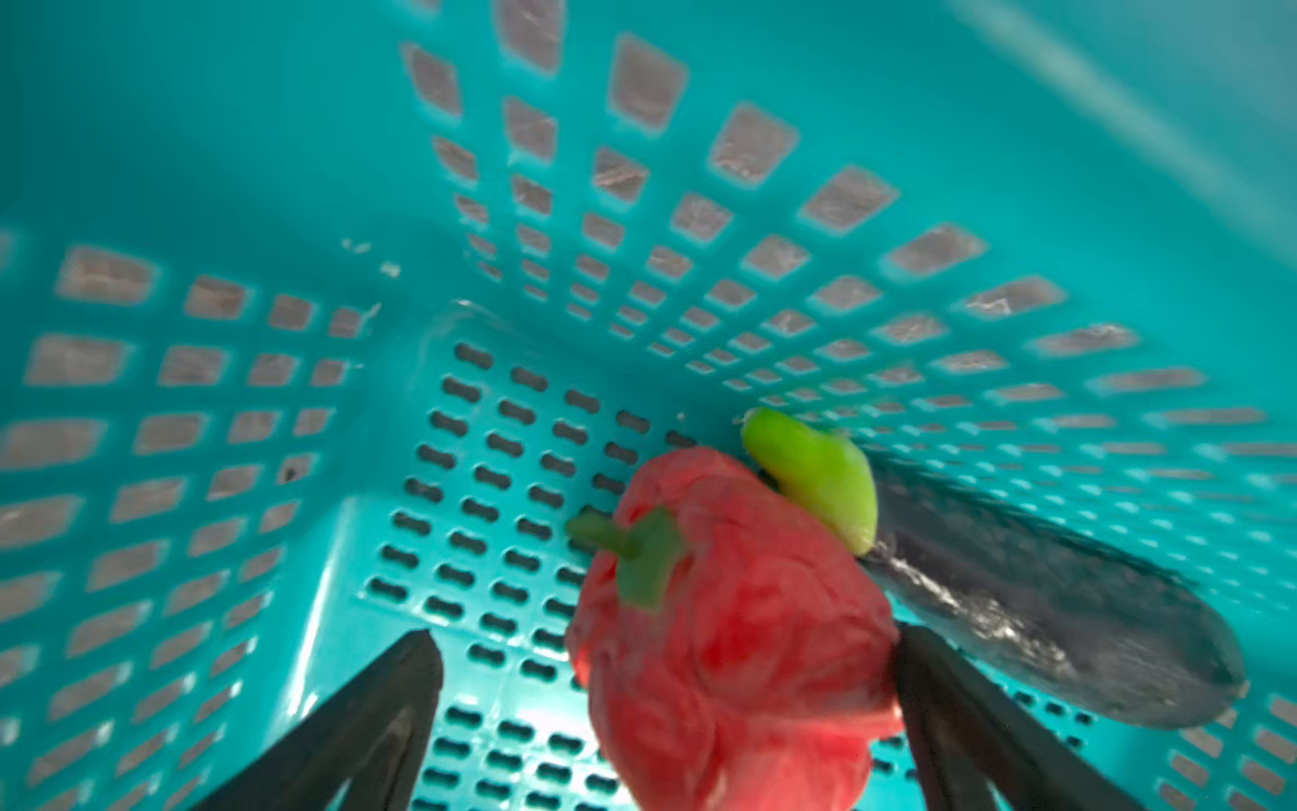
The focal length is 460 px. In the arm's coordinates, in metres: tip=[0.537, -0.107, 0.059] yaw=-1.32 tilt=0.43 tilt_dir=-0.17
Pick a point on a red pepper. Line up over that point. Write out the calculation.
Red pepper: at (737, 668)
Spot straight below the gripper: (652, 663)
Offset right in the image ≈ 0.012 m
Offset up in the image ≈ 0.008 m
Image right, in the arm's axes = (cos(yaw), sin(yaw)) = (cos(-1.32), sin(-1.32)) = (0.248, -0.969)
Image up, in the arm's axes = (-sin(yaw), cos(yaw)) = (0.969, 0.248)
Move = offset right × image right + offset up × image up = 0.012 × (0.248, -0.969) + 0.008 × (0.969, 0.248) = (0.011, -0.010) m
Goal = tip + move = (0.537, -0.107) + (0.011, -0.010) = (0.548, -0.117) m
Length of the move = √(0.011² + (-0.010)²) = 0.015 m
Lined up before moving (within 0.02 m)? 0.015 < 0.02, so yes
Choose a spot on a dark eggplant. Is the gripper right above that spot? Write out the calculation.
Dark eggplant: at (1052, 617)
Spot straight below the gripper: (652, 663)
Offset right in the image ≈ 0.103 m
Offset up in the image ≈ -0.002 m
Image right, in the arm's axes = (cos(yaw), sin(yaw)) = (cos(-1.32), sin(-1.32)) = (0.248, -0.969)
Image up, in the arm's axes = (-sin(yaw), cos(yaw)) = (0.969, 0.248)
Move = offset right × image right + offset up × image up = 0.103 × (0.248, -0.969) + (-0.002) × (0.969, 0.248) = (0.024, -0.100) m
Goal = tip + move = (0.537, -0.107) + (0.024, -0.100) = (0.561, -0.207) m
Length of the move = √(0.024² + (-0.100)²) = 0.103 m
Lined up (within 0.02 m)? 0.103 ≥ 0.02, so no
